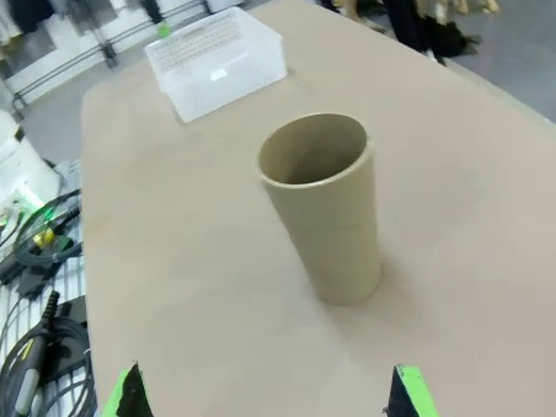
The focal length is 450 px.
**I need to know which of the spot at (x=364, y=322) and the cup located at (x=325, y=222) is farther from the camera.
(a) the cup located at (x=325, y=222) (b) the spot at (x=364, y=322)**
(b) the spot at (x=364, y=322)

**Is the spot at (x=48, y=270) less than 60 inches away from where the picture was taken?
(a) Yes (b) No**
(a) Yes

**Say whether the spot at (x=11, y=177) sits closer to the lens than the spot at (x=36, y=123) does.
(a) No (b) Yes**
(b) Yes

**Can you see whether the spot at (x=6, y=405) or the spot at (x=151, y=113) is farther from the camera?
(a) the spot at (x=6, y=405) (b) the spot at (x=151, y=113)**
(b) the spot at (x=151, y=113)

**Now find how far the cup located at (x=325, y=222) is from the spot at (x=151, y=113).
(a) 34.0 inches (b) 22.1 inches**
(b) 22.1 inches

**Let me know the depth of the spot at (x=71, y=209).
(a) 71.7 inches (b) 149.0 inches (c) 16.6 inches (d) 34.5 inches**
(d) 34.5 inches

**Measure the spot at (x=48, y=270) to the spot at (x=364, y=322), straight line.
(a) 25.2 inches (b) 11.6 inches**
(a) 25.2 inches

